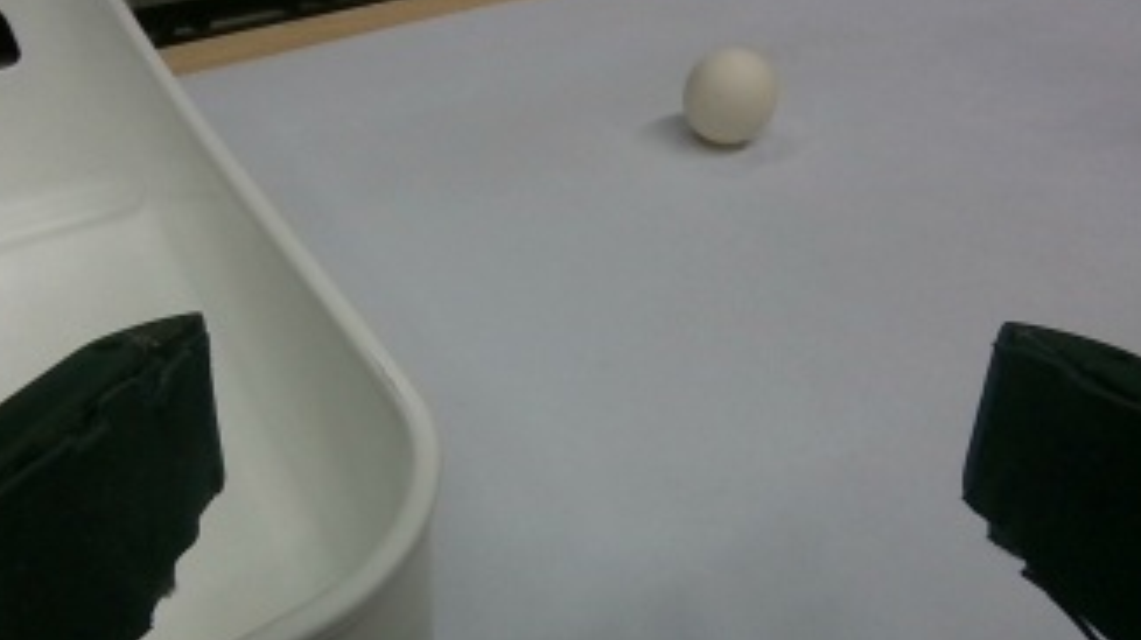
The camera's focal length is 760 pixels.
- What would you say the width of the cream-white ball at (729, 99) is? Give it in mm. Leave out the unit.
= 38
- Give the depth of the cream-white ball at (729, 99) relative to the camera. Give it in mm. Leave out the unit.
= 316
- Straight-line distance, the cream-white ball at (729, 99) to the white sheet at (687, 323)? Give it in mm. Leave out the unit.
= 120
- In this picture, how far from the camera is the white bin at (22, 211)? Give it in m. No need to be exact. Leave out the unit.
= 0.28
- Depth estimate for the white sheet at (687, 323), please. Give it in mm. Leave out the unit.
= 248
